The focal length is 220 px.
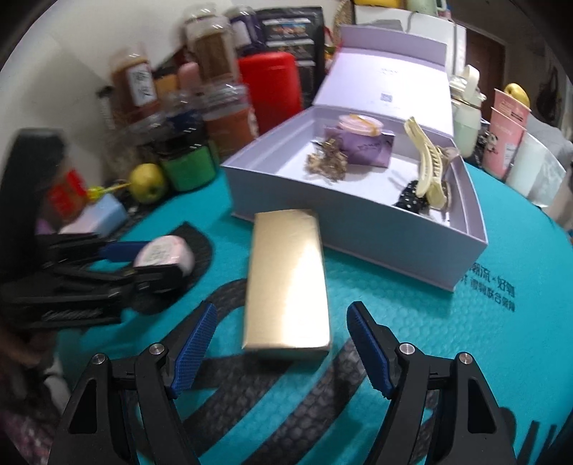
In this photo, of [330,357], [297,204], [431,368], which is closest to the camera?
[431,368]

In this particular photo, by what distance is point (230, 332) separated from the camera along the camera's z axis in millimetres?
142

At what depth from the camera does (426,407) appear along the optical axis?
8.9cm

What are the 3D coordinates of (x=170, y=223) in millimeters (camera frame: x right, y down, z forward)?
(-127, -24, 228)

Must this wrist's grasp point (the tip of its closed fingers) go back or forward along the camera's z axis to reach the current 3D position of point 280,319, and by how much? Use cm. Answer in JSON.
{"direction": "back", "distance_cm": 2.0}

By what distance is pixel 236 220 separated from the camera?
217mm

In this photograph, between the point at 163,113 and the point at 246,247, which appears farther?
the point at 163,113

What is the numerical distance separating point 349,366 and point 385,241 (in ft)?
0.30

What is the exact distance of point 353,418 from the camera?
9.6cm

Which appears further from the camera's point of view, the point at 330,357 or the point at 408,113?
the point at 408,113

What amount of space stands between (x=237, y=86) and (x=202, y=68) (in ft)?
0.20

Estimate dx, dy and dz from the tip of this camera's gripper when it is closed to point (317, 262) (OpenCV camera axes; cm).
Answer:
(2.0, -2.6, 0.0)

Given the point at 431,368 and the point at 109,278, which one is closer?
the point at 431,368

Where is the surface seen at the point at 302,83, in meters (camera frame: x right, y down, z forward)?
(0.040, -0.310, 0.340)

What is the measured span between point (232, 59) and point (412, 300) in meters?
0.35

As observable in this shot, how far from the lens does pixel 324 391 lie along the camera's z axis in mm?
111

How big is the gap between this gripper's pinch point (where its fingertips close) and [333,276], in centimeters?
5.4

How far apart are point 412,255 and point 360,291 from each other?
4.8cm

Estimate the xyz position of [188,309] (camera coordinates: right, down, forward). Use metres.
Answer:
(-0.072, 0.051, 0.155)

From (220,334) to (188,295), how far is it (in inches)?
1.75

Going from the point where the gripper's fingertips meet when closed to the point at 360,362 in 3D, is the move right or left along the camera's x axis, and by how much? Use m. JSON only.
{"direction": "right", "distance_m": 0.049}

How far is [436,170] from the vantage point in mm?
180

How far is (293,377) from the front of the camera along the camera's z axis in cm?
11.9

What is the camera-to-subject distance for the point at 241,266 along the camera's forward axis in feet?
0.59

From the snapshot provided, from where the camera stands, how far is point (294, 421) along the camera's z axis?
0.10 metres

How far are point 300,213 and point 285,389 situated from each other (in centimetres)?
12.0

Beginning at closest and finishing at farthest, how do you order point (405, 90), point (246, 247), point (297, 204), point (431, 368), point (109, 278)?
point (431, 368)
point (109, 278)
point (297, 204)
point (246, 247)
point (405, 90)
